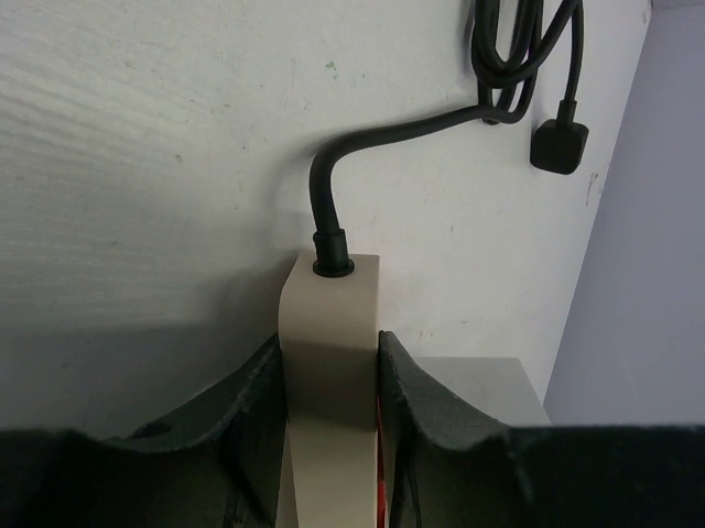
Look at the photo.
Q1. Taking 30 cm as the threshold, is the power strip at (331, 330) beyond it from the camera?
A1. no

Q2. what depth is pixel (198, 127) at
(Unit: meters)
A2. 0.116 m

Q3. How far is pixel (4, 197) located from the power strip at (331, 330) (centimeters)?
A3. 7.9 cm

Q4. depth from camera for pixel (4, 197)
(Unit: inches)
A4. 3.4 in

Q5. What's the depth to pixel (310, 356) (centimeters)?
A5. 12.2 cm

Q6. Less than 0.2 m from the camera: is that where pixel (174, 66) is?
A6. yes

